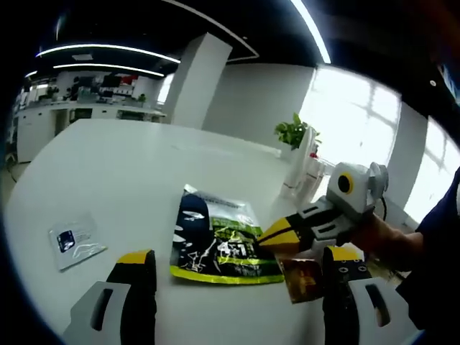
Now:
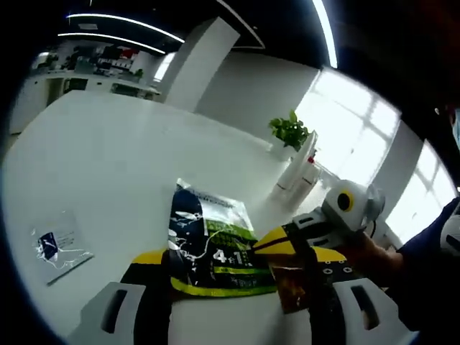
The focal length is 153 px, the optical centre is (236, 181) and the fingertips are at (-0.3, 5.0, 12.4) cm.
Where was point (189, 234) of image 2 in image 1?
[195, 229]
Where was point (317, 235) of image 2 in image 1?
[322, 222]
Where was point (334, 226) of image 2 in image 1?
[341, 211]
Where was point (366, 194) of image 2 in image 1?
[366, 172]
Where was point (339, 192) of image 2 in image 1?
[338, 175]
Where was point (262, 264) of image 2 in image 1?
[268, 255]
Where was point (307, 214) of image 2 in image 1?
[312, 204]
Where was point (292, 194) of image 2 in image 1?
[300, 191]
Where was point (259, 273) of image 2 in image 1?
[264, 263]
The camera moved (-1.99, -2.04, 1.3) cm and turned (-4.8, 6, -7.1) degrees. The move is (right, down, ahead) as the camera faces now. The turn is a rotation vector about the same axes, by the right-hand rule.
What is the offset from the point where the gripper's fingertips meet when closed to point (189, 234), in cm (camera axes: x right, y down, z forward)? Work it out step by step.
In image 1: (195, 229)
Lens distortion: small
With the camera's turn undone = (195, 229) rotated by (4.8, -6, 7.1) degrees = (173, 210)
Shift in y = 210 − 234 = -24 px
Pixels from centre = 210 − 181 = 29 px
Depth = (focal length × move down − pixels from centre × move ahead) ÷ shift = (153 × (-2.04) − 29 × 1.3) ÷ (-24) = (-312.12 − 37.7) ÷ (-24) = -349.82 ÷ (-24) = 14.6 cm
Right of the camera ≈ -4.9 cm
Down from the camera ≈ 5.5 cm
From the fingertips = (right, down, depth) − fingertips = (-4.9, 5.5, 14.6) − (-0.3, 5.0, 12.4) = (-4.6, 0.5, 2.2) cm
Is that point where the fingertips would close? no
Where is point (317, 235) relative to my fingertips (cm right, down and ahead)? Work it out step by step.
In image 1: (322, 222)
Lens distortion: too large to triangulate
Depth ≈ 17.7 cm
Right of the camera ≈ 10.9 cm
Down from the camera ≈ 7.4 cm
From the fingertips = (right, down, depth) − fingertips = (10.9, 7.4, 17.7) − (-0.3, 5.0, 12.4) = (11.2, 2.4, 5.3) cm
Is that point where the fingertips would close? no
